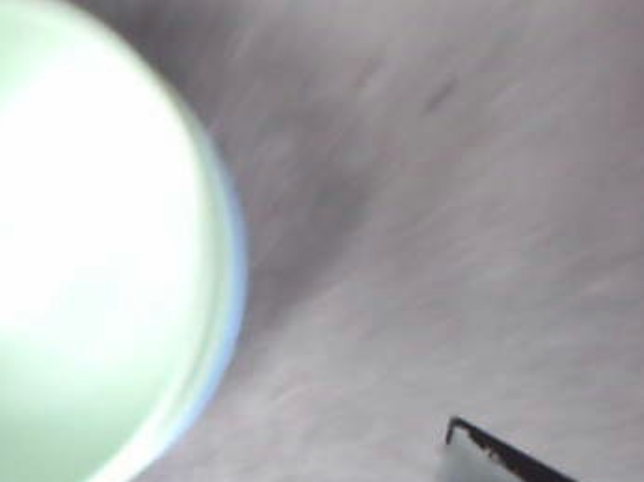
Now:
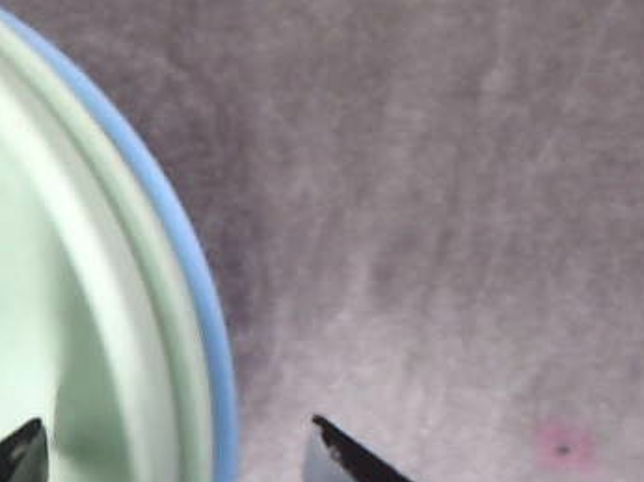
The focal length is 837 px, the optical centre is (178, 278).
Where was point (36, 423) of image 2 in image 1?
on the gripper
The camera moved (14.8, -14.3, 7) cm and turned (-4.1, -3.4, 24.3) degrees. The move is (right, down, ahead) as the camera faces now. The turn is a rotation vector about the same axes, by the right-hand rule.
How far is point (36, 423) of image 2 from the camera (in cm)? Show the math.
In image 1: it moves with the camera, so can't triangulate
Depth by eye ≈ 12.7 cm
